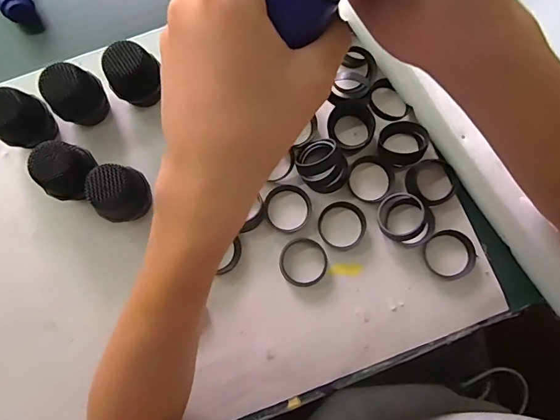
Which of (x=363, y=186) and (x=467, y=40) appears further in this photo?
(x=363, y=186)

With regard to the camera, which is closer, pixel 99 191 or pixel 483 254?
pixel 99 191

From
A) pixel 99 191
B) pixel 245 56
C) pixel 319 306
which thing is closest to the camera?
pixel 245 56

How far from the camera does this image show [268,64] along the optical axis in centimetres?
17.5

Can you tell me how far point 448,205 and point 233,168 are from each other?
0.894ft

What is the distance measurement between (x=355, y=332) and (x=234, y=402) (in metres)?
0.122

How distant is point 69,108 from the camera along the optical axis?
0.373m

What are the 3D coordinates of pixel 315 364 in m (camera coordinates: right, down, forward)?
(0.032, 0.136, 0.363)

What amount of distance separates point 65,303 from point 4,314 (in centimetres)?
5.2

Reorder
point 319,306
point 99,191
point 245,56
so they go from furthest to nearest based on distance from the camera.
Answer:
point 319,306, point 99,191, point 245,56

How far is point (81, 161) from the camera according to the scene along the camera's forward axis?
35.7 centimetres

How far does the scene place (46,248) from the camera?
0.383 m

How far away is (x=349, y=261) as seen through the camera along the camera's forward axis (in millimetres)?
381

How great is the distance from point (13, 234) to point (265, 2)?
33.1 centimetres

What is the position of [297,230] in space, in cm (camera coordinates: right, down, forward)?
(1.6, 1.9, 38.3)

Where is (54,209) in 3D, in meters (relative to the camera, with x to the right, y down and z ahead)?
(-0.210, 0.000, 0.390)

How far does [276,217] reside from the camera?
1.264 ft

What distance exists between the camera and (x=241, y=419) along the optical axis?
1.176 ft

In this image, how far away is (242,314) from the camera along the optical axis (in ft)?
1.217

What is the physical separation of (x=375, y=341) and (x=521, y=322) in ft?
0.930

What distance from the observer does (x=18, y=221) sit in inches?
15.11

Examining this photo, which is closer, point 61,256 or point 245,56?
point 245,56

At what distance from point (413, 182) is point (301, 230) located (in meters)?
0.113
